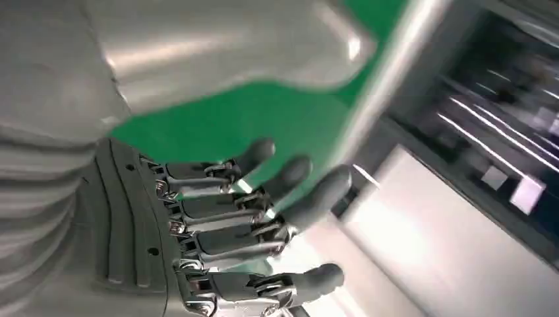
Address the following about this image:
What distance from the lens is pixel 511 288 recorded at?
2.616m

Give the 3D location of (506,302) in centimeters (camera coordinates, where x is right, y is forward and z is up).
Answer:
(213.2, 266.6, -133.4)

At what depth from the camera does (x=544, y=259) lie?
96.10 inches

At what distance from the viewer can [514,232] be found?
8.332ft

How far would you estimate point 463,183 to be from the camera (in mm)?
2751

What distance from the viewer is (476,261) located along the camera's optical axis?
2.755m

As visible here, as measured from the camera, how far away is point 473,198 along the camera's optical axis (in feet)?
8.850

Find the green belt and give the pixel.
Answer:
(263, 126)

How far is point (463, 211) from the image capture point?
2.745 metres

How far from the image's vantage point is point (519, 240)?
2521mm
